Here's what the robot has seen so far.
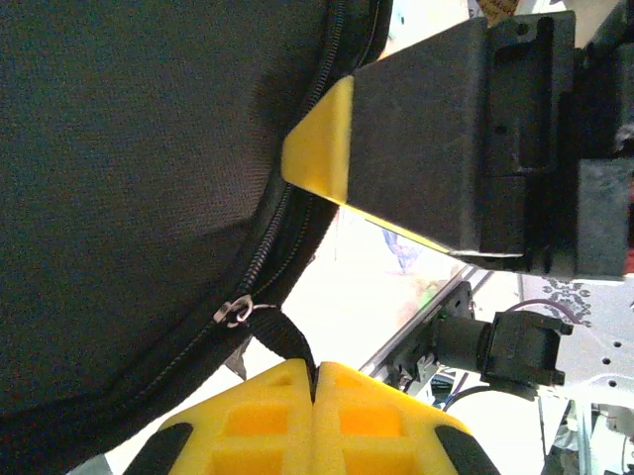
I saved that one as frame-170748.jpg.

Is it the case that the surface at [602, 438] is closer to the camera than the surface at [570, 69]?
No

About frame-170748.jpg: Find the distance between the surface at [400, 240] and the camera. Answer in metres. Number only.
0.431

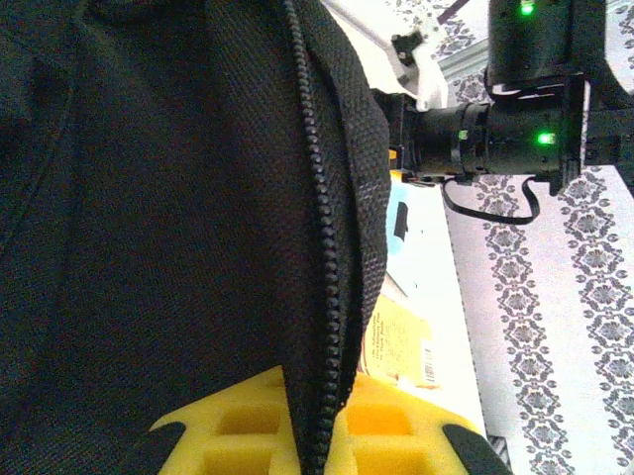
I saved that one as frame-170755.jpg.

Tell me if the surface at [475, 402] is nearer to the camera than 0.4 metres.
No

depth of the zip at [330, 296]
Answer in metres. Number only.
0.067

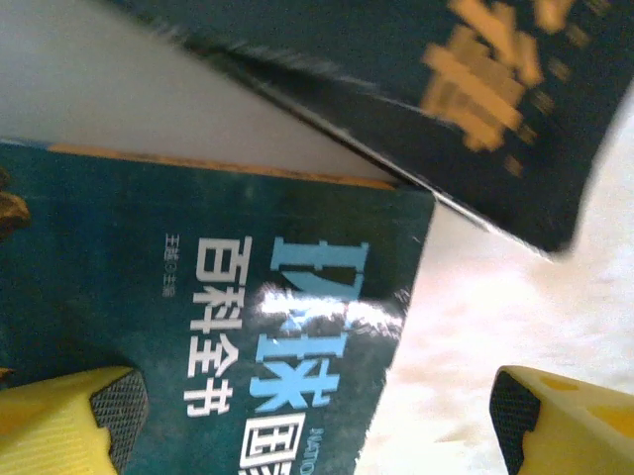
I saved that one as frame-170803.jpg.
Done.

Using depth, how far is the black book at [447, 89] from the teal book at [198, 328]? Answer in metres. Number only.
0.077

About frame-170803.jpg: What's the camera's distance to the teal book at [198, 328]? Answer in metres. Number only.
0.091

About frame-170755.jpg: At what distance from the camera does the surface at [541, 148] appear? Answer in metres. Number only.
0.261

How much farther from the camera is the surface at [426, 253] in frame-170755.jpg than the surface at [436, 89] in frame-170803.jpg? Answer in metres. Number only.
0.536

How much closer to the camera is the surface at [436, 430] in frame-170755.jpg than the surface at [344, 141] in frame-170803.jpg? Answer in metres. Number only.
0.029

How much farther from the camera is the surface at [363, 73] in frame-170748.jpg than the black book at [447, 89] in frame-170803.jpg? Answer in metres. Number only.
0.026

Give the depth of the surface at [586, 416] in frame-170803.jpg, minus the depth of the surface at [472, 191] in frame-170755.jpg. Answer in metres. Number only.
-0.705

